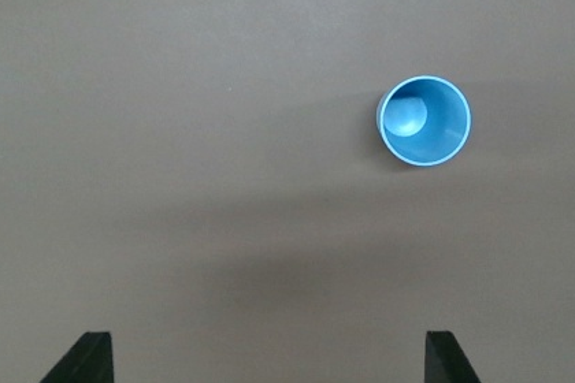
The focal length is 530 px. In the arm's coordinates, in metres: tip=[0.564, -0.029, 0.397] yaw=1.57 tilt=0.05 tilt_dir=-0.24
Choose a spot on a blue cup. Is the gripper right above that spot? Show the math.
Blue cup: at (423, 116)
Going straight down, the gripper lands at: (299, 149)
Gap right in the image ~ 0.132 m
Gap up in the image ~ 0.032 m
Image right, in the arm's axes = (cos(yaw), sin(yaw)) = (cos(1.57), sin(1.57)) = (0.001, 1.000)
Image up, in the arm's axes = (-sin(yaw), cos(yaw)) = (-1.000, 0.001)
Move = gap right * image right + gap up * image up = 0.132 * (0.001, 1.000) + 0.032 * (-1.000, 0.001) = (-0.032, 0.132) m
Goal = tip + move = (0.564, -0.029) + (-0.032, 0.132) = (0.532, 0.103) m
Distance to move = sqrt((-0.032)**2 + 0.132**2) = 0.136 m
Lined up (within 0.02 m)? 0.136 >= 0.02, so no
